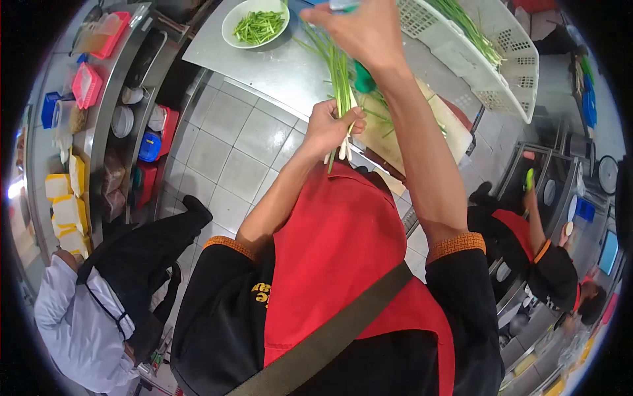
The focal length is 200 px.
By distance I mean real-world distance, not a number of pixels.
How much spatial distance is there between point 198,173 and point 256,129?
56.0cm

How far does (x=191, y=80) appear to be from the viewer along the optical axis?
868mm

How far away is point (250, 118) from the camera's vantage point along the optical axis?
1.185 m

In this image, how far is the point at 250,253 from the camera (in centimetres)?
33.6

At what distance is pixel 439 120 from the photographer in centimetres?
41.6

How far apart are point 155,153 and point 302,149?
118.2 cm

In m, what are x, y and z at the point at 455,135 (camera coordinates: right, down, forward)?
(0.356, -0.186, 0.427)

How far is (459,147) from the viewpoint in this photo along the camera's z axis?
17.32 inches

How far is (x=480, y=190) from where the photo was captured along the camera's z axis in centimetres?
145.9

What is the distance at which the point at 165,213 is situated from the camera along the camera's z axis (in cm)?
131.5

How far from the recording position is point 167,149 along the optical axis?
1048mm

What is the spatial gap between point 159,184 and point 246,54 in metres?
1.377

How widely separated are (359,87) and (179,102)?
124.2cm

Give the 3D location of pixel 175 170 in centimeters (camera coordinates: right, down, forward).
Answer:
(-111.9, -27.1, 125.2)

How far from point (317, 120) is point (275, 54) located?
0.784 feet

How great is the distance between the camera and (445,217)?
9.26 inches

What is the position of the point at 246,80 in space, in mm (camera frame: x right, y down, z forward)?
(-175, -292, 385)
